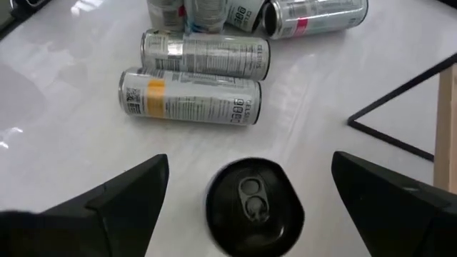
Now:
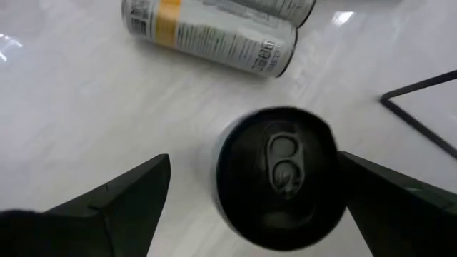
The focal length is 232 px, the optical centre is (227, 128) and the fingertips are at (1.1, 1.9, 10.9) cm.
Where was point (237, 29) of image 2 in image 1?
[212, 95]
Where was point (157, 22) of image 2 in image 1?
[148, 102]
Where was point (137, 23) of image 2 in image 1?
[132, 106]
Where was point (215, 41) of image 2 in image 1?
[196, 107]
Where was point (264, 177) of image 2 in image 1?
[240, 210]
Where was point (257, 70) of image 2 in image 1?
[235, 122]
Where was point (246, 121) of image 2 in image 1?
[222, 173]
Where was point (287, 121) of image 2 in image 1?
[250, 168]
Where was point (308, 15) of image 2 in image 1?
[267, 70]
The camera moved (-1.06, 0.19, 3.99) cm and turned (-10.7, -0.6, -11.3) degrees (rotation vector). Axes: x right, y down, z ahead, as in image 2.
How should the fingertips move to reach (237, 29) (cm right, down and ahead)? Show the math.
Same point in image 1: (212, 95)
Lens distortion: small
With the camera's turn undone = (212, 95) rotated by (10.7, 0.6, 11.3) degrees = (225, 47)
Disparity in y = 47 - 29 = 18 px
Pixels from centre = 47 - 128 = -81 px
Depth = (focal length * move down - pixels from centre * move ahead) / disparity = (232 * 0.19 - (-81) * 3.99) / 18 = (44.08 - (-323.19)) / 18 = 367.27 / 18 = 20.4 cm
Right of the camera = (x - centre x) * depth / focal length = (237 - 227) * 20.4 / 232 = 0.9 cm
Down from the camera = (y - centre y) * depth / focal length = (29 - 128) * 20.4 / 232 = -8.7 cm
Offset = (right, down, depth) - fingertips = (0.9, -8.7, 20.4) - (1.1, 1.9, 10.9) = (-0.2, -10.6, 9.5) cm
If I closed now, would that point be between the fingertips? no
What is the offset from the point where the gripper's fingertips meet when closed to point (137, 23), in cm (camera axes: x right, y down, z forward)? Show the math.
Same point in image 1: (132, 106)
Lens distortion: small
With the camera's turn undone = (132, 106) rotated by (10.7, 0.6, 11.3) degrees = (141, 42)
Disparity in y = 42 - 23 = 19 px
Pixels from centre = 42 - 128 = -86 px
Depth = (focal length * move down - pixels from centre * move ahead) / disparity = (232 * 0.19 - (-86) * 3.99) / 19 = (44.08 - (-343.14)) / 19 = 387.22 / 19 = 20.4 cm
Right of the camera = (x - centre x) * depth / focal length = (137 - 227) * 20.4 / 232 = -7.9 cm
Down from the camera = (y - centre y) * depth / focal length = (23 - 128) * 20.4 / 232 = -9.2 cm
Offset = (right, down, depth) - fingertips = (-7.9, -9.2, 20.4) - (1.1, 1.9, 10.9) = (-9.0, -11.1, 9.5) cm
If I closed now, would that point be between the fingertips? no
